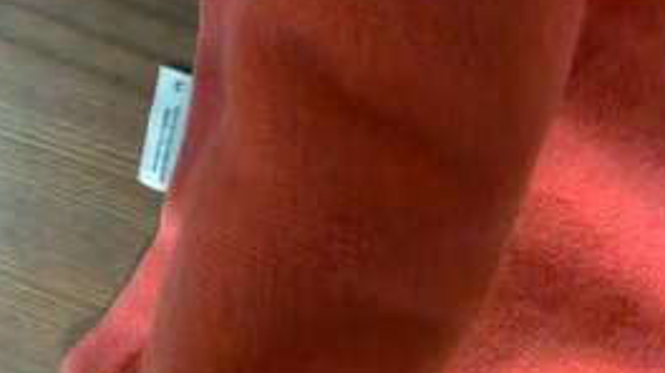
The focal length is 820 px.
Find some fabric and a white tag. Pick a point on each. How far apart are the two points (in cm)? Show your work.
Fabric: at (600, 273), depth ≈ 15.6 cm
White tag: at (170, 107), depth ≈ 22.3 cm
Difference in the image plane ≈ 9.7 cm
Depth difference = 22.3 - 15.6 = 6.7 cm
Total distance = sqrt(difference in the image plane^2 + depth difference^2) = sqrt(9.7^2 + 6.7^2) = 11.8 cm
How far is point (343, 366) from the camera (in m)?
0.08
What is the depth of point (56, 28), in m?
0.23
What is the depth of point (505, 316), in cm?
16.6
